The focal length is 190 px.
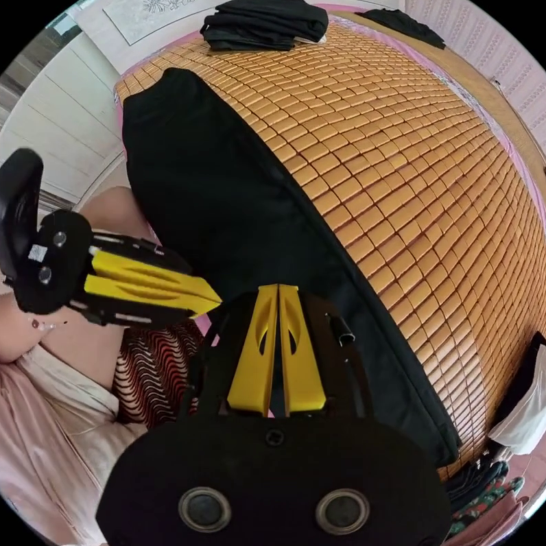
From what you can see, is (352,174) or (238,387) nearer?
(238,387)

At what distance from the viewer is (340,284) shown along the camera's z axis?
201 millimetres

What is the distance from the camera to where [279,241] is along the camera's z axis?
0.695 ft

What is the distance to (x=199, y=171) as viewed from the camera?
22.7 centimetres

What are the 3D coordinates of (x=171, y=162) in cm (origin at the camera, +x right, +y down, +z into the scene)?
(-14.8, -16.3, 23.4)

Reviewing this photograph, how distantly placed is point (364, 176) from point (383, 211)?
0.052 metres

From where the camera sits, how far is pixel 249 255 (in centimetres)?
21.3

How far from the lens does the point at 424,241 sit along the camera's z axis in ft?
0.665

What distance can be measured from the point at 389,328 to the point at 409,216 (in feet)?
0.476

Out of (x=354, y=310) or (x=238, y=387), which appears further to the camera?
(x=354, y=310)

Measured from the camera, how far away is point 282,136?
9.10 inches

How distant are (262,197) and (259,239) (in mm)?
51

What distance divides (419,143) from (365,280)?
0.267m

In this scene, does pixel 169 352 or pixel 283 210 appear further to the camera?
pixel 169 352

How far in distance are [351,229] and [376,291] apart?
77mm

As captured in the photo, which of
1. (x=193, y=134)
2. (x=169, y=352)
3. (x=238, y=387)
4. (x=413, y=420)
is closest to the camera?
(x=238, y=387)

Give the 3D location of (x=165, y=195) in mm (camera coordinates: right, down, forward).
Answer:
(-145, -106, 228)

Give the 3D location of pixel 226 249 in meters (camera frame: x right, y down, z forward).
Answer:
(-0.054, -0.027, 0.215)

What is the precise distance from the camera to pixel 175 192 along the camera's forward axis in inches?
8.95

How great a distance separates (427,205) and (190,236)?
0.322m

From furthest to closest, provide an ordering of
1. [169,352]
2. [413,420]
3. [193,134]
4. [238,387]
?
[169,352], [193,134], [413,420], [238,387]

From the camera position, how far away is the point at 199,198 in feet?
0.733

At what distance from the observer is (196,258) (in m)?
0.217
